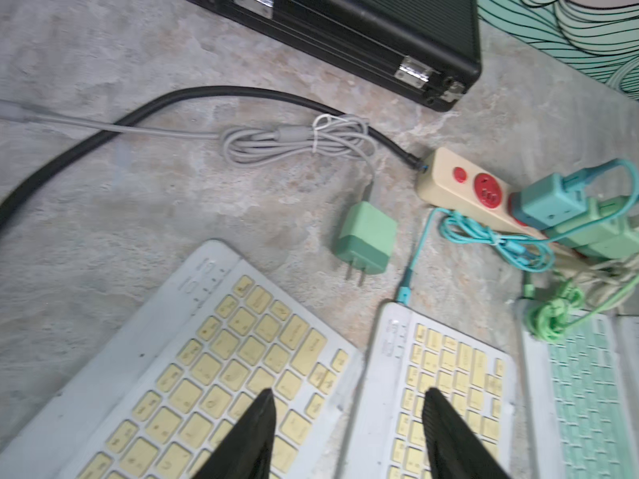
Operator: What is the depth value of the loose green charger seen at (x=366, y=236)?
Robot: 21.4 cm.
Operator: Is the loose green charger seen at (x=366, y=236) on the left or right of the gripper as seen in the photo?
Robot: Right.
